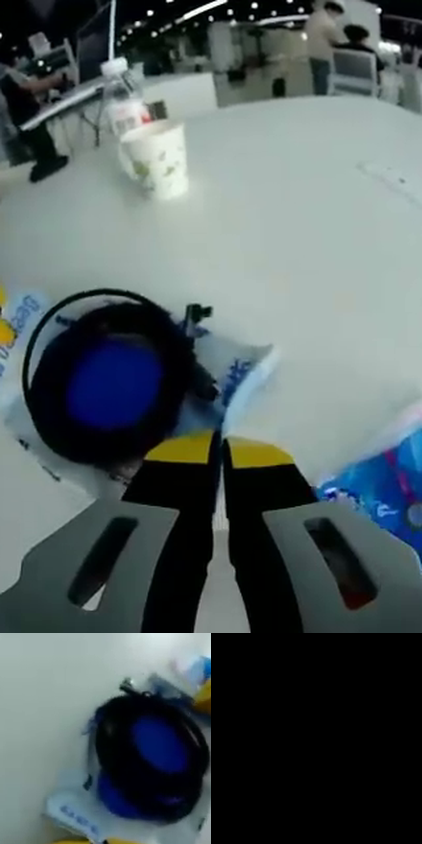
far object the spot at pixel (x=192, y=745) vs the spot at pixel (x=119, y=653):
the spot at pixel (x=119, y=653)
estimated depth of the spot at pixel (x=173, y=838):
5.9 inches
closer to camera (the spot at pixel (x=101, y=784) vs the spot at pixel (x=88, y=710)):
the spot at pixel (x=101, y=784)
